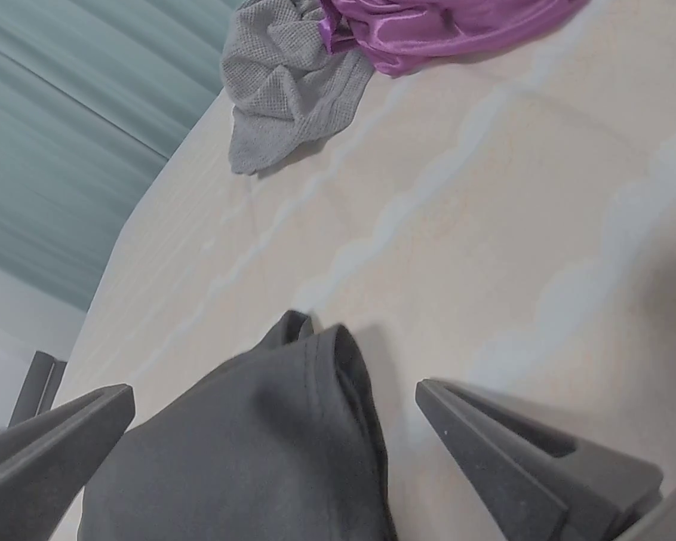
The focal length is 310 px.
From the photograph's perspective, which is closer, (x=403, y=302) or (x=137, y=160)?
(x=403, y=302)

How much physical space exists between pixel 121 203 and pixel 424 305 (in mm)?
1857

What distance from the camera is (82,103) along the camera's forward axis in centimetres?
102.0

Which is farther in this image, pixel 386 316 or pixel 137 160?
pixel 137 160

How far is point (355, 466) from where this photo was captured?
0.305ft

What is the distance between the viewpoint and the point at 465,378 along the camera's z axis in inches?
3.73

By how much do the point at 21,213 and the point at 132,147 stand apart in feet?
3.090

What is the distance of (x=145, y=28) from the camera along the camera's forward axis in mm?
914

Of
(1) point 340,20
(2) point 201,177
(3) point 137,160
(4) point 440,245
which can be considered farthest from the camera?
(3) point 137,160

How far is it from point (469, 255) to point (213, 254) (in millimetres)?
225

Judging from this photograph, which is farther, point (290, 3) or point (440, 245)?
point (290, 3)

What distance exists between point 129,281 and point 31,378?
2013 mm

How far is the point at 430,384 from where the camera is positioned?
96 millimetres

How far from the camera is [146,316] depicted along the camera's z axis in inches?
13.16

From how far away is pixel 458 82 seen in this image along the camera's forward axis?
147mm

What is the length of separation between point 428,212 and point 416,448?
89 mm

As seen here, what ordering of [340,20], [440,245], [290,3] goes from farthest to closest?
[290,3] → [340,20] → [440,245]

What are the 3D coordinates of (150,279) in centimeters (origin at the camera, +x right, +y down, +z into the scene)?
(-27.0, 1.8, 39.6)

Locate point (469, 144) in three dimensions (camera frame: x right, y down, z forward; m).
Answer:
(0.060, -0.054, 0.129)

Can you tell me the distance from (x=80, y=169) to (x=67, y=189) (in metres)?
0.177

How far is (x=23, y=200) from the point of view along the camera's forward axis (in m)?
1.198

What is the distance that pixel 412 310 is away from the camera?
0.117 m

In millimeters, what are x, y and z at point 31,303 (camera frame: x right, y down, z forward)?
(-2260, 319, 1616)
